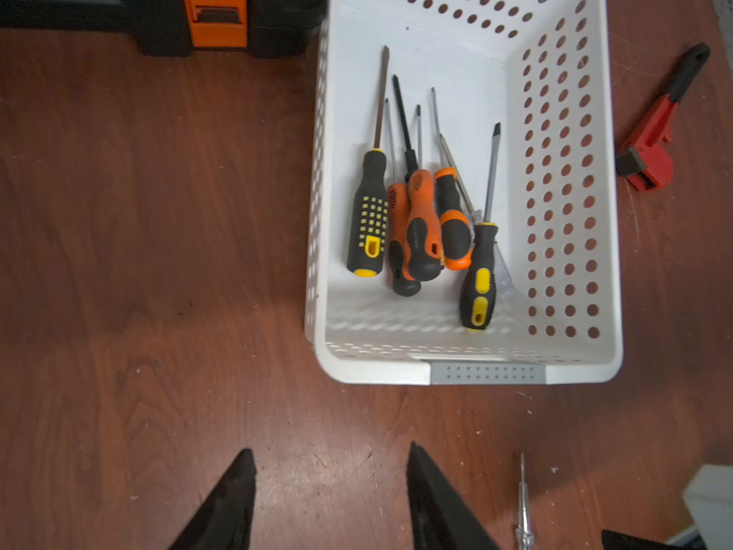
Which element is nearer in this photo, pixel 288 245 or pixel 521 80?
pixel 288 245

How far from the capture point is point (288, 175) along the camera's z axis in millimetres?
239

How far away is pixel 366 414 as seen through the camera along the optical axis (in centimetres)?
24.1

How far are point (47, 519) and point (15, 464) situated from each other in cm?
3.7

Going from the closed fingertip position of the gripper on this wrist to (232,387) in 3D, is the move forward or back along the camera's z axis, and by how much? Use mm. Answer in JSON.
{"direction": "forward", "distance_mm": 115}

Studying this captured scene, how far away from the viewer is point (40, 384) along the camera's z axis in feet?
0.550

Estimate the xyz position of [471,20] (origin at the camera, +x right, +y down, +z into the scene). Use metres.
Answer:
(0.092, -0.215, 0.295)

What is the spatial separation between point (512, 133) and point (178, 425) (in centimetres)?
36.7

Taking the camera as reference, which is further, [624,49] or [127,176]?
[624,49]

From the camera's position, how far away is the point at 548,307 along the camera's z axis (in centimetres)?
27.6

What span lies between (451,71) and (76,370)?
1.230ft

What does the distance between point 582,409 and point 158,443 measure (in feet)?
1.204

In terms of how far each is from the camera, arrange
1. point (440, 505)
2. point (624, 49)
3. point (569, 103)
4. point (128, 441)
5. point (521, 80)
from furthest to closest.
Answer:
1. point (624, 49)
2. point (521, 80)
3. point (569, 103)
4. point (128, 441)
5. point (440, 505)

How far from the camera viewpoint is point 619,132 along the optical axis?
0.380 m

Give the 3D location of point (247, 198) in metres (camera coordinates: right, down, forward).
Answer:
(-0.091, -0.053, 0.226)

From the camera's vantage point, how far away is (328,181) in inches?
6.38

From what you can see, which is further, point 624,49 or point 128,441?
point 624,49

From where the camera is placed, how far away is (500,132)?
0.319 metres

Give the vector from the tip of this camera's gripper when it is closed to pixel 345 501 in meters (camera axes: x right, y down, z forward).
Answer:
(-0.006, 0.106, 0.135)

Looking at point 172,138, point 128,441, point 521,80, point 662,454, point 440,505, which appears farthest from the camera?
point 662,454

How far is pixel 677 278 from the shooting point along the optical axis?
1.266 ft

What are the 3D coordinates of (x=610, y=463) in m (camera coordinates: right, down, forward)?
(0.234, 0.170, 0.322)

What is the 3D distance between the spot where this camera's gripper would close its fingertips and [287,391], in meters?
0.140

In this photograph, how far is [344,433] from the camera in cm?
23.3

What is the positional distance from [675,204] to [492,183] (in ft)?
0.921

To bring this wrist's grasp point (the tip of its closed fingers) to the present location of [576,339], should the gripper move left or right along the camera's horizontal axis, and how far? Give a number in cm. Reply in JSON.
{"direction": "right", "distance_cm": 16.5}

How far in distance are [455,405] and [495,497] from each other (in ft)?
0.268
